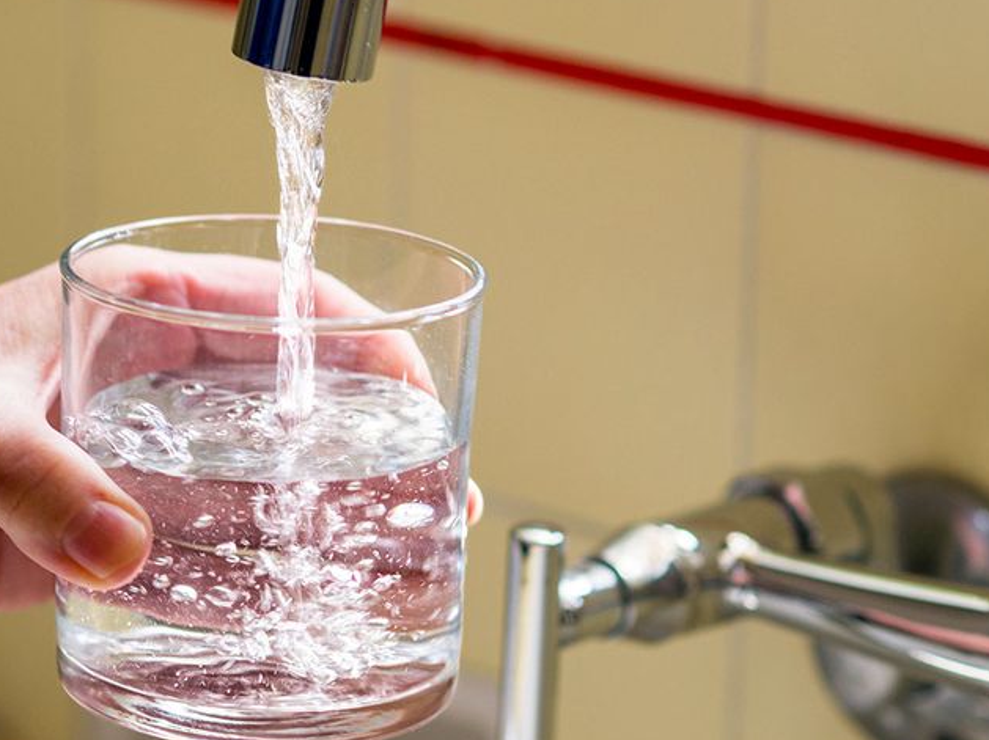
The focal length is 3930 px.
(1) Along its longest axis, how long is the glass rim in cm?
Solution: ~7.9 centimetres
(2) Measure the glass base located at (255, 718) to the clear glass tumbler located at (266, 487), straight line. [cm]
Solution: ~4.8 centimetres
(3) Depth reading at the glass base located at (255, 718) in cm?
Solution: ~73.6 centimetres
